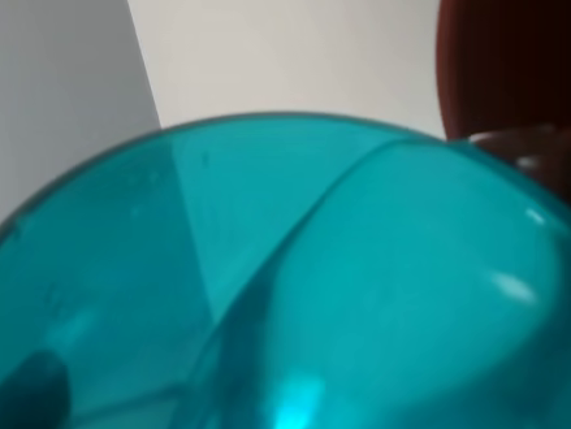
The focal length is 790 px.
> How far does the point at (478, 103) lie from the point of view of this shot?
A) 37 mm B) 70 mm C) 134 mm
C) 134 mm
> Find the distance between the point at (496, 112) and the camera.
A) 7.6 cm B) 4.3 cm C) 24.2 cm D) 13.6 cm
D) 13.6 cm
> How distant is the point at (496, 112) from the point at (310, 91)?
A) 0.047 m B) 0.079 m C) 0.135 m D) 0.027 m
C) 0.135 m
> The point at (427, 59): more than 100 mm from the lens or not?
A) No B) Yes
B) Yes
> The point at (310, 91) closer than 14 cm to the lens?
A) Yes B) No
B) No
